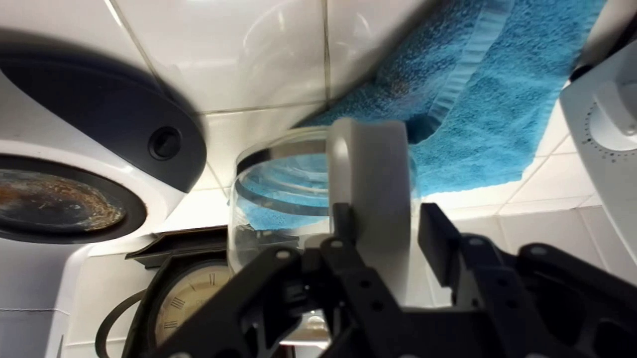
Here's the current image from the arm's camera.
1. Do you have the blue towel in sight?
Yep.
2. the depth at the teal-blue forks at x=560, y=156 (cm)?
Teal-blue forks not found.
